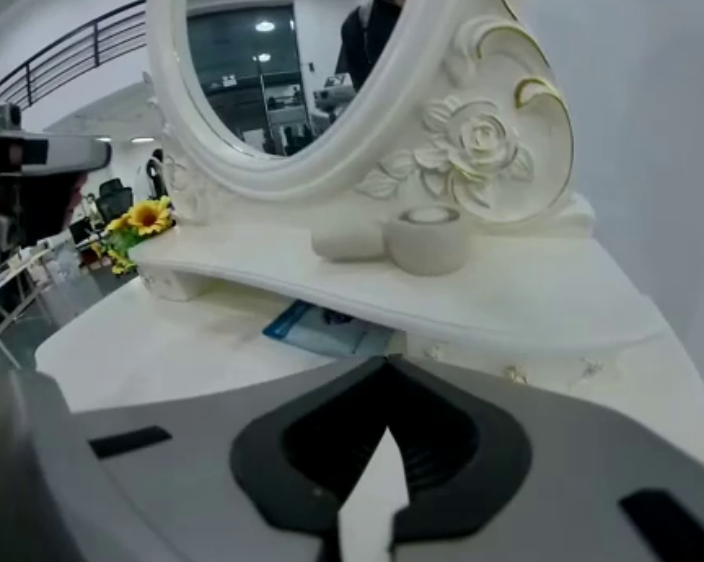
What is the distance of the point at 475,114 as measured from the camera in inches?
6.20

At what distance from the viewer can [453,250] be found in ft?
0.570

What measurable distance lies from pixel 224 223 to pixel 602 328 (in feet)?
1.675

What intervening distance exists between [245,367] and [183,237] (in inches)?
11.91

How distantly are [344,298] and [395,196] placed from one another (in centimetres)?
12.9

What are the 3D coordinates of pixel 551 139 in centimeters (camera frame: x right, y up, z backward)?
(16.6, 11.4, -14.3)

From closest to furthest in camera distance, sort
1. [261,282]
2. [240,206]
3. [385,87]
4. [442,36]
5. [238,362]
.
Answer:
[442,36] → [385,87] → [261,282] → [238,362] → [240,206]

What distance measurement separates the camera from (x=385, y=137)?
0.208 meters

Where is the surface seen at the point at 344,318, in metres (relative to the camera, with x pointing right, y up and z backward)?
(-0.009, -0.046, -0.303)

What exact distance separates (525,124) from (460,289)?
0.152m

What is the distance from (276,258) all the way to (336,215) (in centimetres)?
8.9

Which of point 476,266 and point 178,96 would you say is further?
point 178,96

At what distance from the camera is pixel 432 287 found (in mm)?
177

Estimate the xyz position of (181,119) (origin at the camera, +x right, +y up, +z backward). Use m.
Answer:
(-0.289, 0.247, -0.315)

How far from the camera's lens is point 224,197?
0.383 metres

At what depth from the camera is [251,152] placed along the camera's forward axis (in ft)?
1.095

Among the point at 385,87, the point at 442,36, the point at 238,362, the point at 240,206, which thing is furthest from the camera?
the point at 240,206

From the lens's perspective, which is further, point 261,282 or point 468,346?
point 261,282

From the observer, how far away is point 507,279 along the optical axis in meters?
0.165

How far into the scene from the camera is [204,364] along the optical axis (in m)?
0.286

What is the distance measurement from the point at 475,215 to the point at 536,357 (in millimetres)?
143

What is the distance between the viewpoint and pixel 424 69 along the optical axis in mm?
154

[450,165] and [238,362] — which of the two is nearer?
[450,165]
